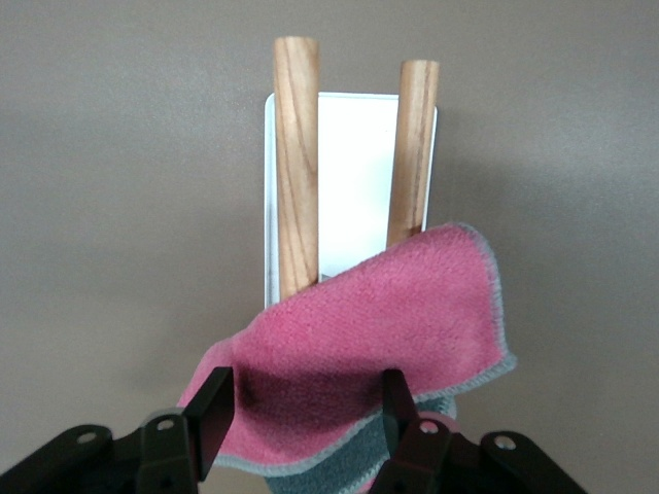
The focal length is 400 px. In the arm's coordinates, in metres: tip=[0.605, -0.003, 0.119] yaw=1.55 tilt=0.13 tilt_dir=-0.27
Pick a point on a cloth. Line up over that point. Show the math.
Cloth: pixel (391, 308)
Going straight down, the gripper lands at: (307, 402)
Error right in the image ≈ 0.033 m
Error up in the image ≈ 0.044 m
Image right, in the arm's axes = (cos(yaw), sin(yaw)) = (cos(1.55), sin(1.55)) = (0.021, 1.000)
Image up, in the arm's axes = (-sin(yaw), cos(yaw)) = (-1.000, 0.021)
Move = error right × image right + error up × image up = 0.033 × (0.021, 1.000) + 0.044 × (-1.000, 0.021) = (-0.043, 0.034) m
Target = tip + move = (0.605, -0.003) + (-0.043, 0.034) = (0.562, 0.031) m
Distance to move = √((-0.043)² + 0.034²) = 0.055 m
Lined up before moving (within 0.02 m)? 0.055 ≥ 0.02, so no
